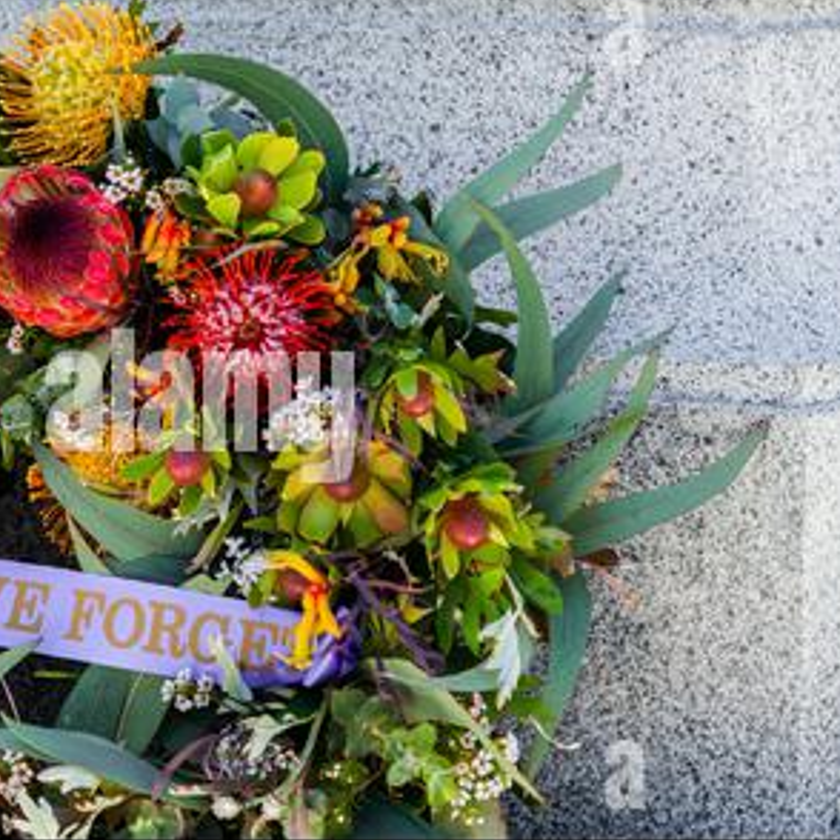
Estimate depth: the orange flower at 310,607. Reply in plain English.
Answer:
Close to 127 centimeters.
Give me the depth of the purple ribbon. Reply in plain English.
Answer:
It's about 134 centimeters away.
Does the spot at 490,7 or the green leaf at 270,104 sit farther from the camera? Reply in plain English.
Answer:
That would be the spot at 490,7.
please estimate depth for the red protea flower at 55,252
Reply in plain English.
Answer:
129 centimeters or so.
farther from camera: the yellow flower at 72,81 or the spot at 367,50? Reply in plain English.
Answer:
The spot at 367,50, by depth.
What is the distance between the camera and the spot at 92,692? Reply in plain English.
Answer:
That's 132 centimeters.
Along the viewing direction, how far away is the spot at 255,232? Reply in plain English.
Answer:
Around 130 centimeters.
